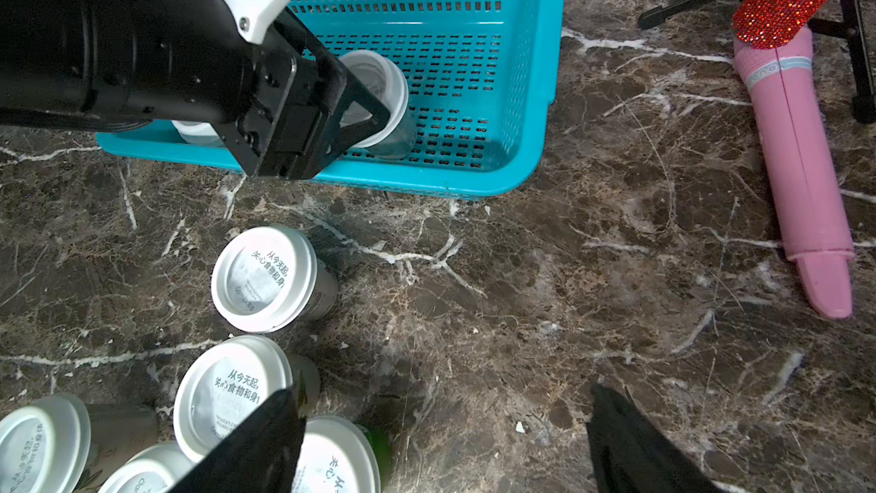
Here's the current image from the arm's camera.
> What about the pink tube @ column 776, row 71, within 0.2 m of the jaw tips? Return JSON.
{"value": false}
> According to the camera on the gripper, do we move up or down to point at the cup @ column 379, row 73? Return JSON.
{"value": "up"}
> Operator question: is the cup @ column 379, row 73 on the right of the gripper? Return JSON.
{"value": false}
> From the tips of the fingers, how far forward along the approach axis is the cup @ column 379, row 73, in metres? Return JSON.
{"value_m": 0.216}
